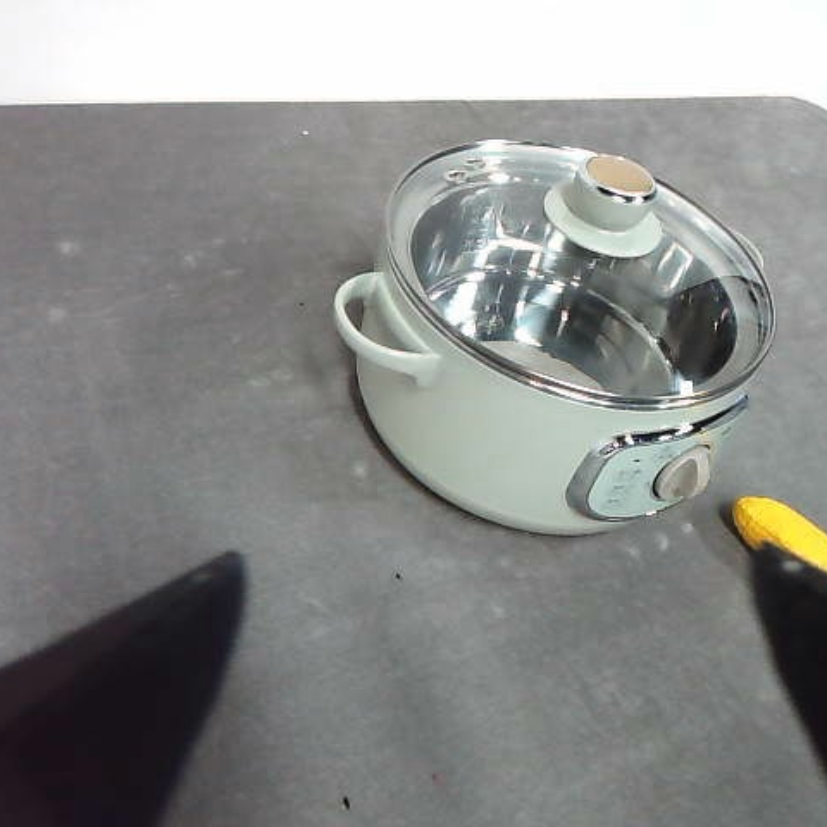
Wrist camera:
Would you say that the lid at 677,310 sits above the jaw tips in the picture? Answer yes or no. yes
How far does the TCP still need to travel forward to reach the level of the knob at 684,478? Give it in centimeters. 27.5 cm
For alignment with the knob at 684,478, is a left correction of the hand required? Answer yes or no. no
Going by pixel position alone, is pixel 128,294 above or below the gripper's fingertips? above
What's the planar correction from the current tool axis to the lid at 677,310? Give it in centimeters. right: 12.3 cm, then down: 5.0 cm
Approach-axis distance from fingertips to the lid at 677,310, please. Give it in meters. 0.417 m
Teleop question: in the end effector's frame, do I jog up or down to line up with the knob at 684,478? down
